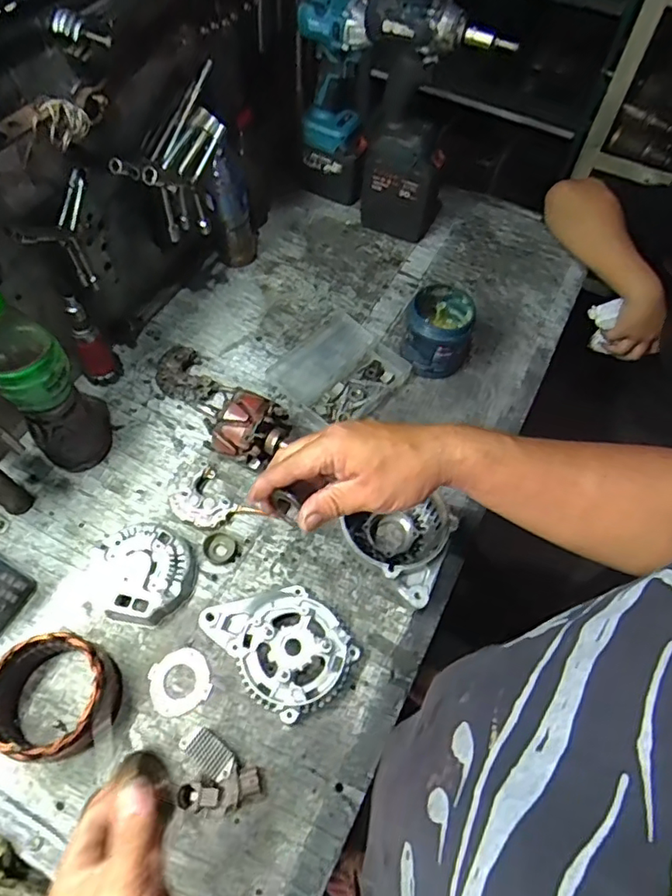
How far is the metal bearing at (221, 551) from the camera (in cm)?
68.1
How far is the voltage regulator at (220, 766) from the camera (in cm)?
55.9
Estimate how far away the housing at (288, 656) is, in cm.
61.8
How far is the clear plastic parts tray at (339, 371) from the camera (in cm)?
82.2
